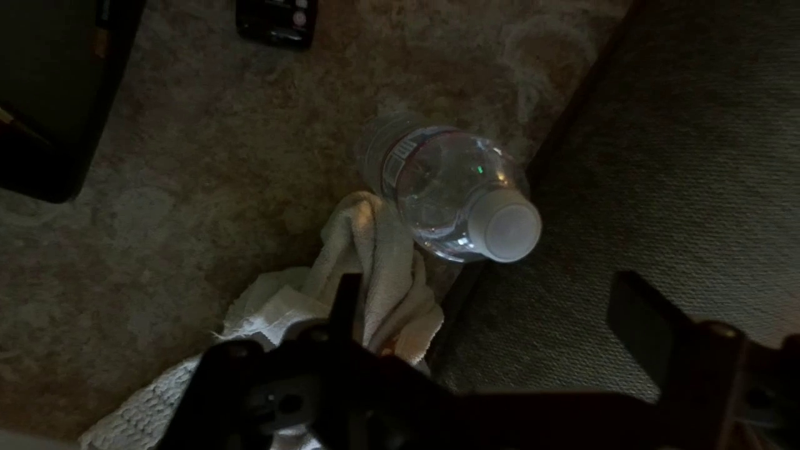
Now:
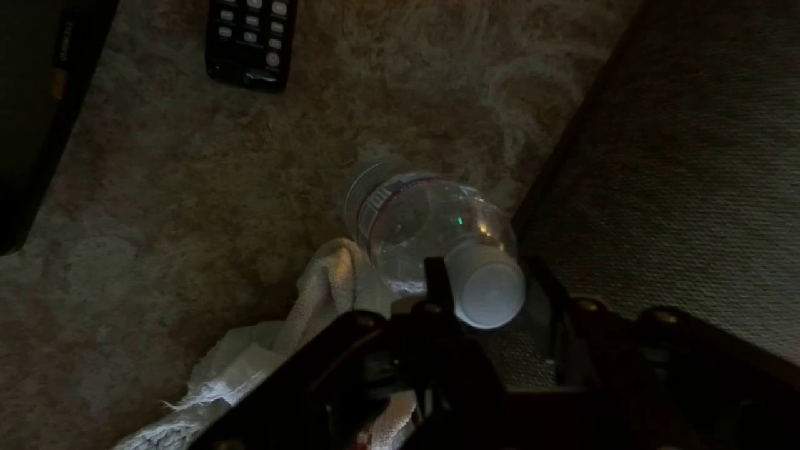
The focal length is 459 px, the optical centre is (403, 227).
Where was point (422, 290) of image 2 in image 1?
[442, 234]
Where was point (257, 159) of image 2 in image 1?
[284, 116]
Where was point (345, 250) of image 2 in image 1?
[365, 202]
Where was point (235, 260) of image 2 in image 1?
[264, 210]
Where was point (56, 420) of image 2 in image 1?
[108, 351]
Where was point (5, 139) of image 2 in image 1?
[54, 95]
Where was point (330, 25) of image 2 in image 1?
out of view
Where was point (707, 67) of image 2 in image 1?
[719, 28]
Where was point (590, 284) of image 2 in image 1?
[594, 236]
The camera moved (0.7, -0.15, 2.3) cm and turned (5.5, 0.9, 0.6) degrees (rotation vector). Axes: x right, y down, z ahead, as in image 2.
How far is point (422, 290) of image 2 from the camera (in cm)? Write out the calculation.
Match in image 1: (442, 234)
Lens distortion: small
With the camera's turn undone = (442, 234) rotated by (-5.5, -0.9, -0.6) degrees = (435, 278)
Shift in x = 435 - 422 = 13 px
Pixels from centre = 435 - 403 = 32 px
Depth = (focal length * move right - pixels from centre * move ahead) / shift = (459 * 0.7 - 32 * 2.3) / 13 = (321.3 - 73.6) / 13 = 247.7 / 13 = 19.1 cm
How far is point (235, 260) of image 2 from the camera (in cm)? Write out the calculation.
Match in image 1: (264, 210)
Lens distortion: small
With the camera's turn undone = (264, 210) rotated by (-5.5, -0.9, -0.6) degrees = (256, 256)
Shift in x = 256 - 235 = 21 px
Pixels from centre = 256 - 403 = -147 px
Depth = (focal length * move right - pixels from centre * move ahead) / shift = (459 * 0.7 - (-147) * 2.3) / 21 = (321.3 - (-338.1)) / 21 = 659.4 / 21 = 31.4 cm
